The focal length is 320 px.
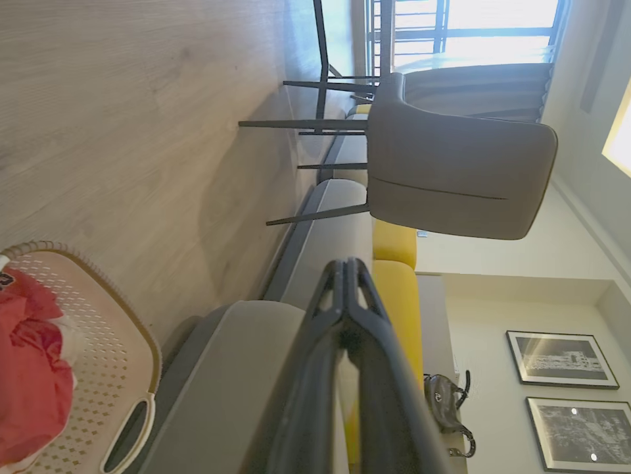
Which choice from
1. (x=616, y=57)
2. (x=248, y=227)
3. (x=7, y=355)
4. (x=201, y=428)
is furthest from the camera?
(x=616, y=57)

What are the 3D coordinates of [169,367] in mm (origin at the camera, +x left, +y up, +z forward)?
(299, -267, 701)

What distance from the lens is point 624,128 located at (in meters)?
2.16

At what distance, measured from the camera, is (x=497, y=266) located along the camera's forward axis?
256.5 centimetres

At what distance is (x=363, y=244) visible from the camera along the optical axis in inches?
59.59

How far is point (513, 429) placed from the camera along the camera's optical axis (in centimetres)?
189.7

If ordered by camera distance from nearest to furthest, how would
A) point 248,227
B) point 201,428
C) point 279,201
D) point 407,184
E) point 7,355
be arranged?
point 7,355 → point 201,428 → point 407,184 → point 248,227 → point 279,201

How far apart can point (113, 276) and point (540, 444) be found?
241.4 centimetres

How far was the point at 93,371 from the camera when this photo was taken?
49.9 cm

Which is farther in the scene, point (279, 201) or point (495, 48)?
point (495, 48)

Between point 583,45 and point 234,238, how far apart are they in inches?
151.80

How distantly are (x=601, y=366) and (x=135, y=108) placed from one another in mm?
3065

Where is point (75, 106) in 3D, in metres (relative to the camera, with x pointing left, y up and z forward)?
(0.380, 0.207, 0.535)

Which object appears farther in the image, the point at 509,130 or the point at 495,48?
the point at 495,48

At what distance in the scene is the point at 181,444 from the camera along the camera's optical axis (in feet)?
1.80

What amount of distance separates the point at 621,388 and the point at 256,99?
113.93 inches

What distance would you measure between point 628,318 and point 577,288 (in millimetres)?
397

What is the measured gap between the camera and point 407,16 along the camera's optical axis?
10.949 ft

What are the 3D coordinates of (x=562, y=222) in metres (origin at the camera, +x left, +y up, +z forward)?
(-2.449, 0.138, 2.893)

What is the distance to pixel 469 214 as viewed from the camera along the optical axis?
0.97m

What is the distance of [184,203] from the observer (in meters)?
0.81

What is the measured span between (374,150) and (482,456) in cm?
196.4

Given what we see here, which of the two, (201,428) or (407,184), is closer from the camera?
(201,428)
